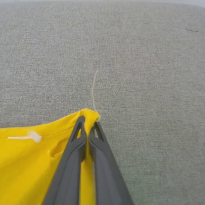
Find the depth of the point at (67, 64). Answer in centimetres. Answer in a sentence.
The point at (67, 64) appears at a camera distance of 16.9 centimetres.
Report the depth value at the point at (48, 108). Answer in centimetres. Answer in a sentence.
The camera sees the point at (48, 108) at a depth of 14.4 centimetres.
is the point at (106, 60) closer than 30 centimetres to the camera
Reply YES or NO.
YES
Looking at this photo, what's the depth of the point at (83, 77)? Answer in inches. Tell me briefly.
The point at (83, 77) sits 6.5 inches from the camera.
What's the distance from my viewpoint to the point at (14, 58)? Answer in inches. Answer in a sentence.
The estimated depth of the point at (14, 58) from the camera is 6.5 inches.
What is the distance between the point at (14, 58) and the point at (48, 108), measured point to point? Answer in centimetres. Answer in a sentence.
In the real scene, the point at (14, 58) and the point at (48, 108) are separated by 8.4 centimetres, point to point.
